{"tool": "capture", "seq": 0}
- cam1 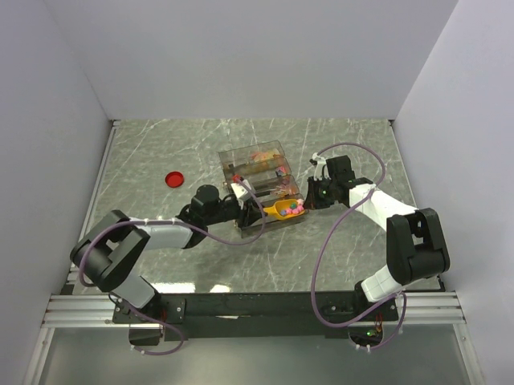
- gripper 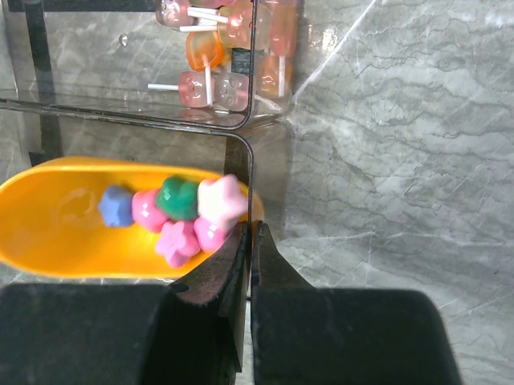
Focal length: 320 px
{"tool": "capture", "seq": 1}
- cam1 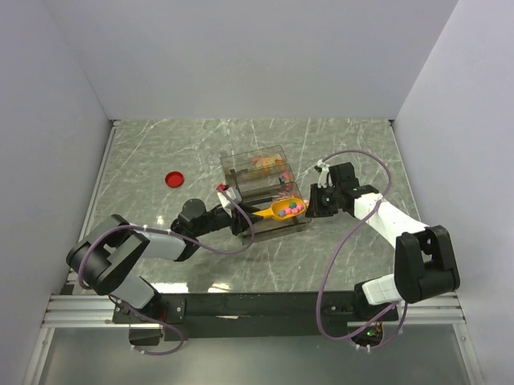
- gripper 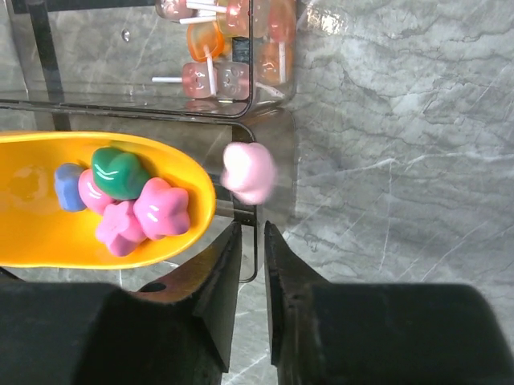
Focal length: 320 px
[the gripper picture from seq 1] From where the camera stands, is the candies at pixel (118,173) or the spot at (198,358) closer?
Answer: The spot at (198,358).
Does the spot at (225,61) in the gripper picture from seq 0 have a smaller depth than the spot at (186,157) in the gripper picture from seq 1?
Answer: No.
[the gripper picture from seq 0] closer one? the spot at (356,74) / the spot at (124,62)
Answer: The spot at (356,74).
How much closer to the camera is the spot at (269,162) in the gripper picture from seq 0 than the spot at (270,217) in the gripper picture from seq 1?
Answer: 3.4 cm.
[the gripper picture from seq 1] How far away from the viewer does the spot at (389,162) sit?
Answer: Roughly 16.8 cm.
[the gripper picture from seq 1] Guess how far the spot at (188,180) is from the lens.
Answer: Roughly 12.2 cm.
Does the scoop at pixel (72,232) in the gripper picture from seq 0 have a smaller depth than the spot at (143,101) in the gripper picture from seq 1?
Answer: Yes.
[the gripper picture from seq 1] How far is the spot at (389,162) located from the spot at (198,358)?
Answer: Roughly 14.0 cm.
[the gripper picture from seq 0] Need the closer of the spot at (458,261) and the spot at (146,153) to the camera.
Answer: The spot at (458,261).
